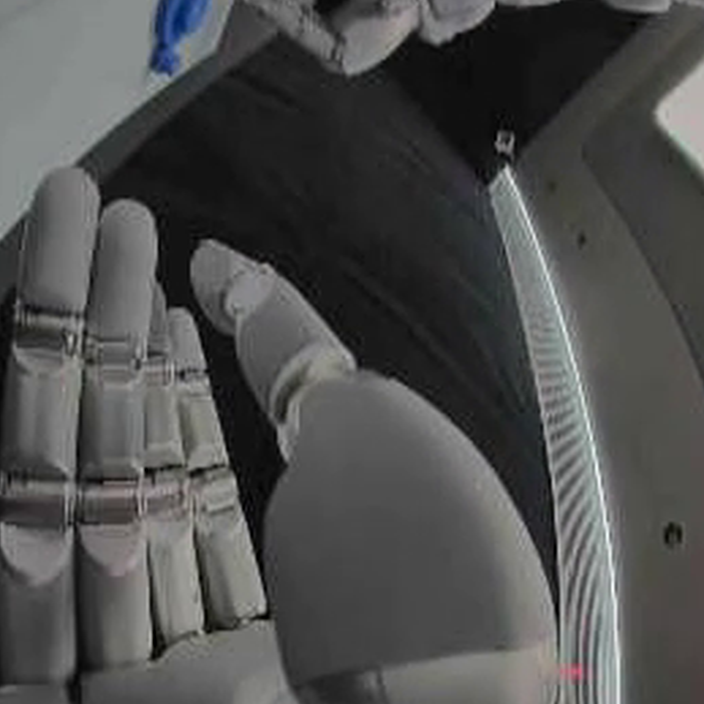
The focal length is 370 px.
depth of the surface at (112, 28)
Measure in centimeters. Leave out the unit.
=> 16.3
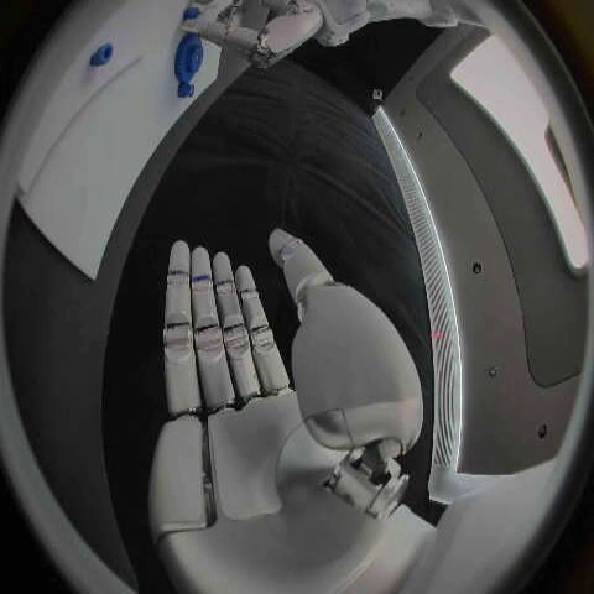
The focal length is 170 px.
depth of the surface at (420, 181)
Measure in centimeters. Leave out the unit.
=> 139.3
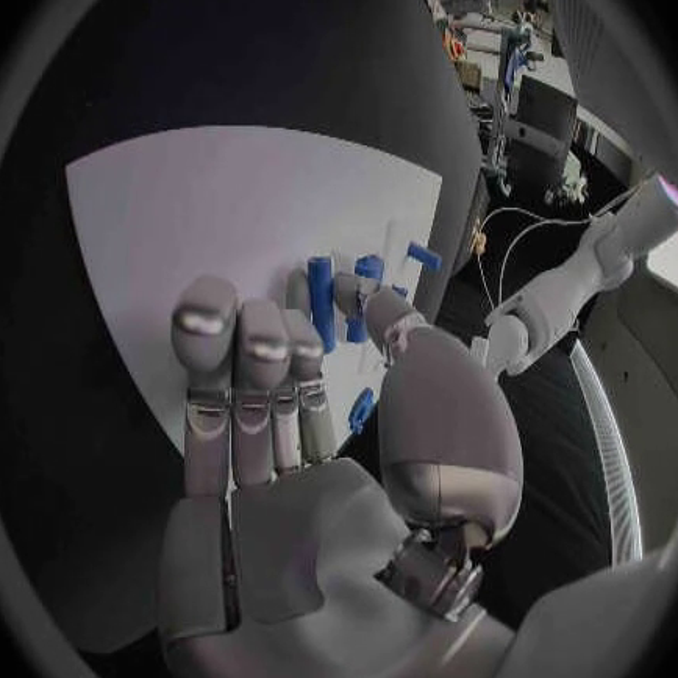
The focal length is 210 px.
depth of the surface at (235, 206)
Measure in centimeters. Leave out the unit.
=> 8.9
